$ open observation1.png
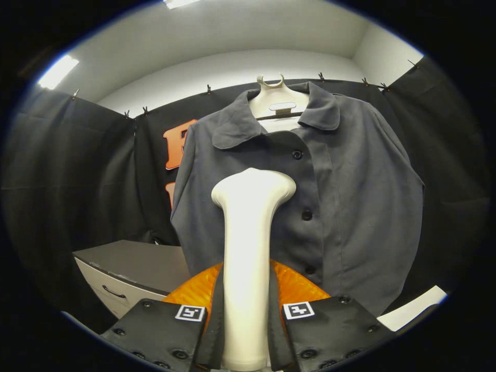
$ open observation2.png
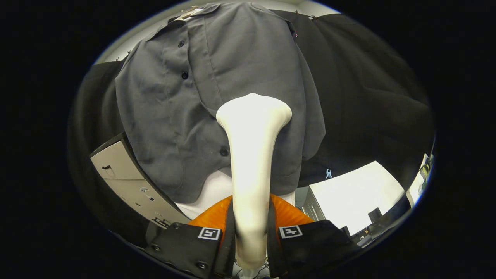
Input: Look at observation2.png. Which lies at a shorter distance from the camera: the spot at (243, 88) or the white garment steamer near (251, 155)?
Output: The white garment steamer near (251, 155) is closer.
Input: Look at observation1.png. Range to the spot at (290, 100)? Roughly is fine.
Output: Roughly 28 cm from the viewpoint.
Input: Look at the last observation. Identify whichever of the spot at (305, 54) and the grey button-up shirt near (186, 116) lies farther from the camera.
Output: The spot at (305, 54), it's more distant.
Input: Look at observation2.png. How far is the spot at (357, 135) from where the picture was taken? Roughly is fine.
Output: Looks like 72 cm.
